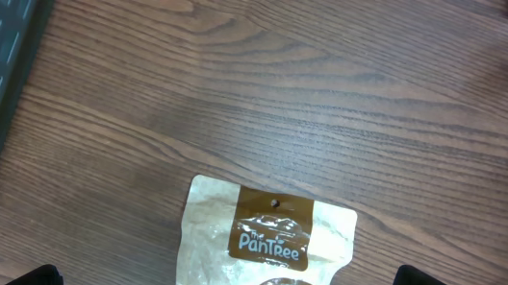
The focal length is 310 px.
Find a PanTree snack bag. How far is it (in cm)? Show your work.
Position in the image: (266, 241)
Endpoints: (178, 259), (329, 282)
Span in the image = sqrt((329 - 178)^2 + (282 - 259)^2) = 153 px
True span ≈ 13.7 cm
Distance = focal length * true span / span in the image = 310 * 13.7 / 153 = 27.8 cm
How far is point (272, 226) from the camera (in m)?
0.272
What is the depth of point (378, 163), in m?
0.289
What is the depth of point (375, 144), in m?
0.288
